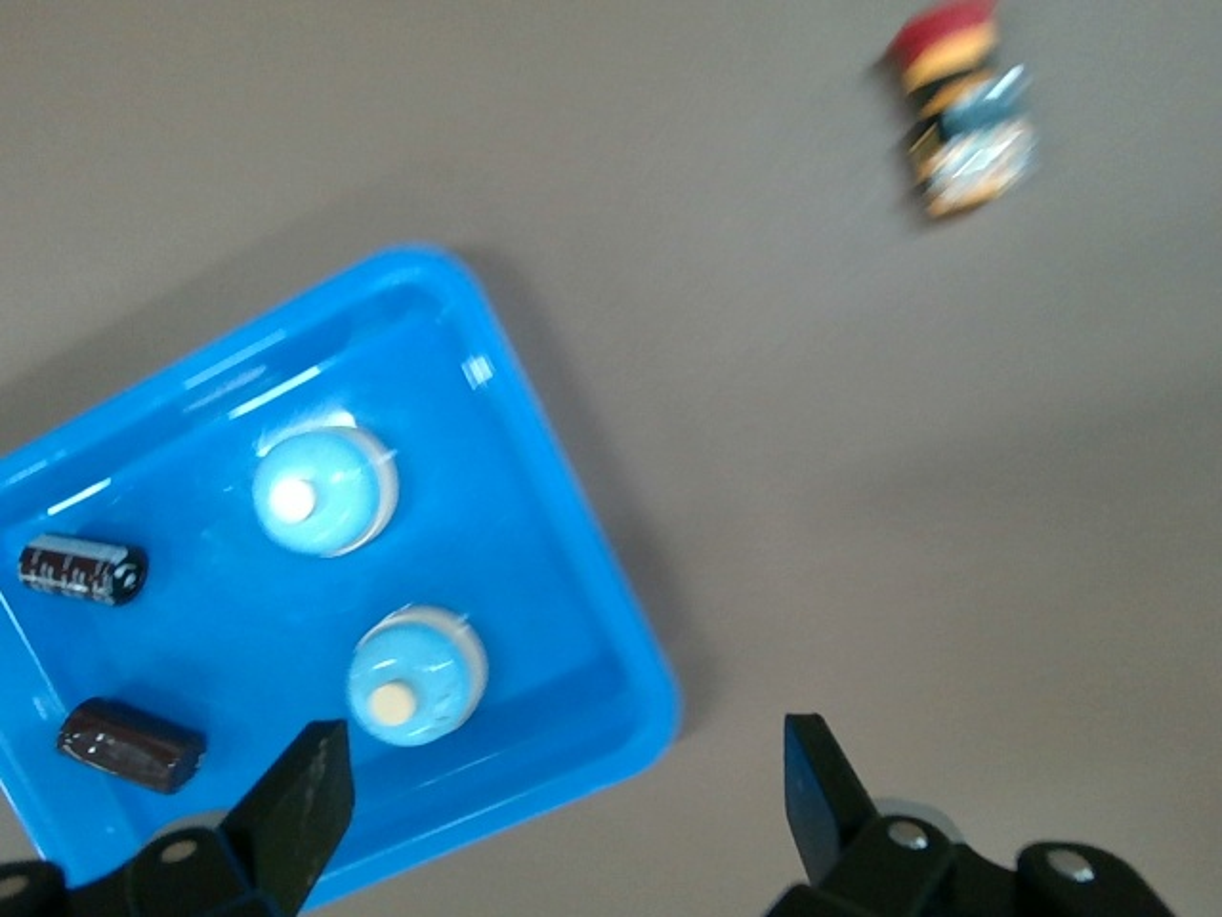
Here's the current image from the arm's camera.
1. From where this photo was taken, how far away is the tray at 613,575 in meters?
0.329
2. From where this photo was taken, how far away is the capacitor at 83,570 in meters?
0.352
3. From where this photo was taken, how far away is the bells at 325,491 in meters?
0.328
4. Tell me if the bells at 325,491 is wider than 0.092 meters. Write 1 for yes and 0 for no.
0
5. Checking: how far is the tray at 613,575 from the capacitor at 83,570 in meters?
0.256
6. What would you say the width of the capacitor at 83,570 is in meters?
0.026
